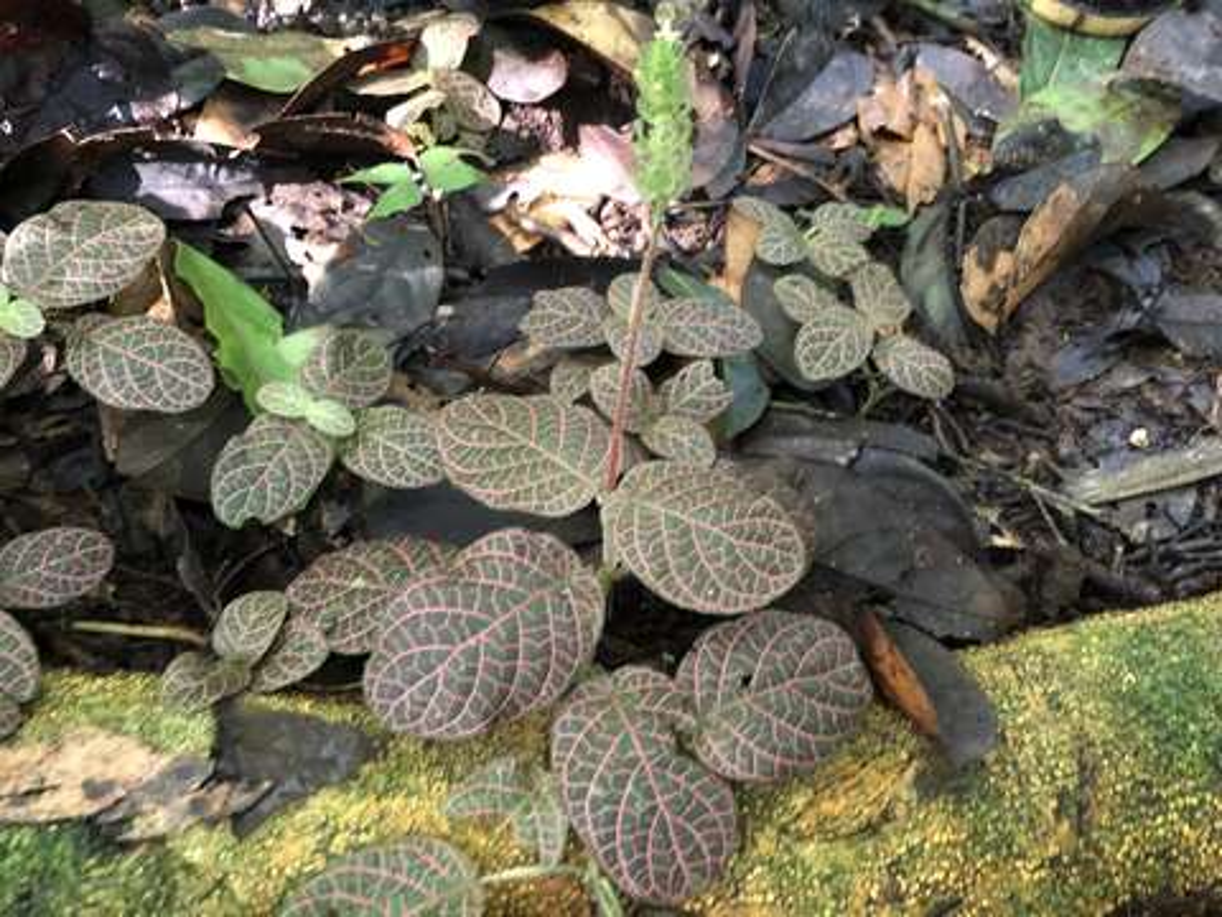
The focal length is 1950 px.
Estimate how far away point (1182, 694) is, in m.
0.593
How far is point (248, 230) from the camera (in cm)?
73.3
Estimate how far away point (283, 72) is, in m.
0.767
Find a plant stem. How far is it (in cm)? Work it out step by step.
Pixel: (630, 357)
Edges: (607, 490), (655, 217)
Apparent size = √((655 - 607)² + (490 - 217)²) = 277 px
Actual size ≈ 8.1 cm
Depth = focal length × actual size / apparent size = 1950 × 8.1 / 277 = 57.0 cm
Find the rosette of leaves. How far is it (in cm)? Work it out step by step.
Pixel: (322, 431)
Edges: (212, 497), (390, 378)
Apparent size = √((390 - 212)² + (497 - 378)²) = 214 px
Actual size ≈ 6.8 cm
Depth = focal length × actual size / apparent size = 1950 × 6.8 / 214 = 62.0 cm
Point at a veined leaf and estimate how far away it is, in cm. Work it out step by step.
Pixel: (484, 638)
Edges: (375, 711), (586, 569)
Apparent size = √((586 - 375)² + (711 - 569)²) = 254 px
Actual size ≈ 7.0 cm
Depth = focal length × actual size / apparent size = 1950 × 7.0 / 254 = 53.7 cm
